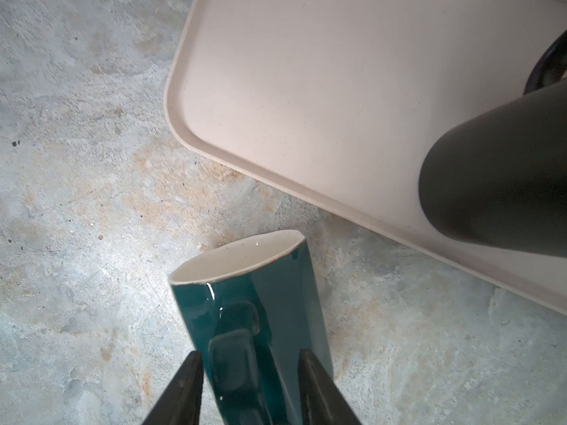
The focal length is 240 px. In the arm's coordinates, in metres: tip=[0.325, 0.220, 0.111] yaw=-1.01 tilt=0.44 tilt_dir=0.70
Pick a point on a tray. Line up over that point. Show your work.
Tray: pixel (316, 93)
Going straight down, the gripper lands at: (260, 287)
Error right in the image ≈ 0.043 m
Error up in the image ≈ 0.143 m
Image right, in the arm's axes = (cos(yaw), sin(yaw)) = (cos(-1.01), sin(-1.01)) = (0.532, -0.847)
Image up, in the arm's axes = (-sin(yaw), cos(yaw)) = (0.847, 0.532)
Move = error right × image right + error up × image up = 0.043 × (0.532, -0.847) + 0.143 × (0.847, 0.532) = (0.144, 0.040) m
Goal = tip + move = (0.325, 0.220) + (0.144, 0.040) = (0.469, 0.260) m
Distance to move = √(0.144² + 0.040²) = 0.149 m
Lined up to begin with (within 0.02 m)? 0.149 ≥ 0.02, so no
